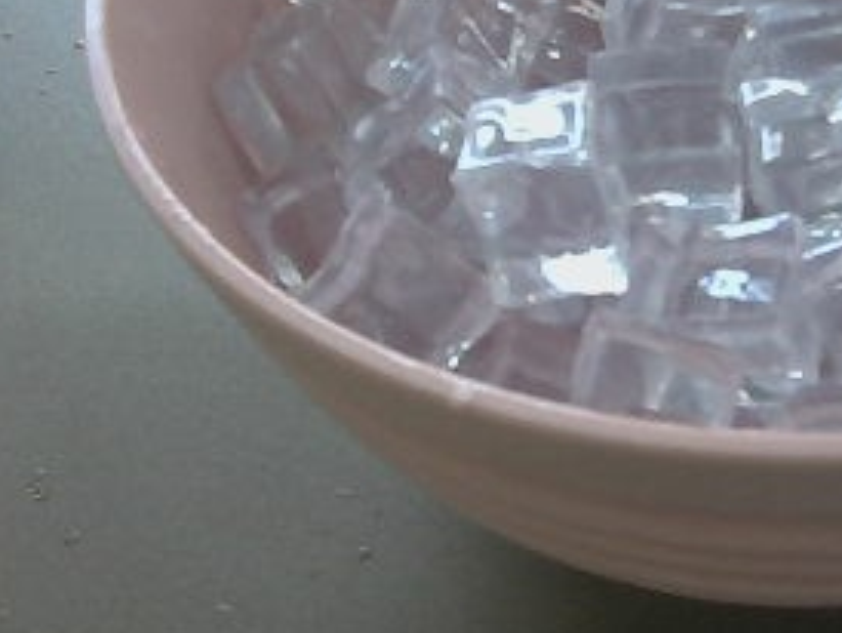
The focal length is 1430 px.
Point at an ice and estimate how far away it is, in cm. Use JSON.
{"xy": [539, 188], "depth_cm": 20.8}
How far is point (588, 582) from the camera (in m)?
0.24
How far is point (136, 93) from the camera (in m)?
0.20
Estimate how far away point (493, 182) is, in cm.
20.9
